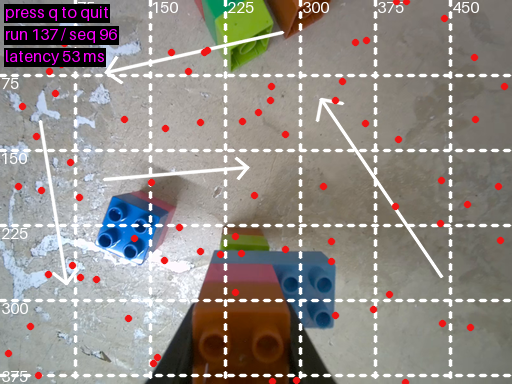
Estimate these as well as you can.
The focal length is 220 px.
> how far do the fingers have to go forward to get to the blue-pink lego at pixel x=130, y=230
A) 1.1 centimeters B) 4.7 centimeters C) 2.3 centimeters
B
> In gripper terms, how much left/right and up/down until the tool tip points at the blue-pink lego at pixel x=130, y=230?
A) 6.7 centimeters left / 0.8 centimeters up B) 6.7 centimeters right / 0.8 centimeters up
A
